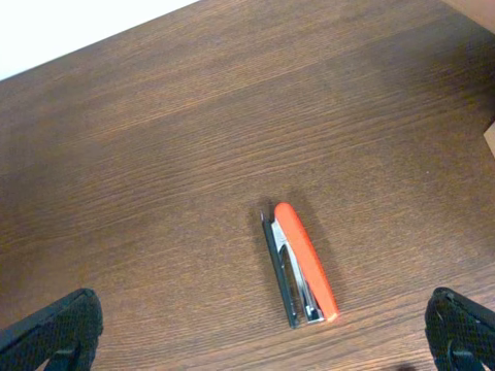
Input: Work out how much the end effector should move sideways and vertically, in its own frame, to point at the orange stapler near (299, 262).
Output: Right: 27 millimetres / down: 103 millimetres
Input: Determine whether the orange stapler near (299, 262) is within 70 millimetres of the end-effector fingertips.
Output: No
